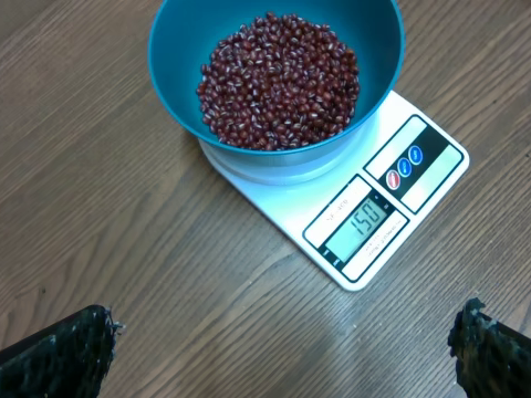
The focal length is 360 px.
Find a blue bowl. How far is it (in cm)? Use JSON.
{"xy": [191, 22], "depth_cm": 27.1}
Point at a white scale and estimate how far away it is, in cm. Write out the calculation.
Pixel: (349, 211)
Edges: (274, 222), (395, 93)
Size in the image = √((395 - 274)² + (222 - 93)²) = 177 px
Actual size ≈ 14.9 cm
Depth = focal length × actual size / size in the image = 360 × 14.9 / 177 = 30.3 cm
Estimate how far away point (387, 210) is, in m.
0.281
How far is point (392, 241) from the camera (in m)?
0.276
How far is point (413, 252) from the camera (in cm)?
28.7
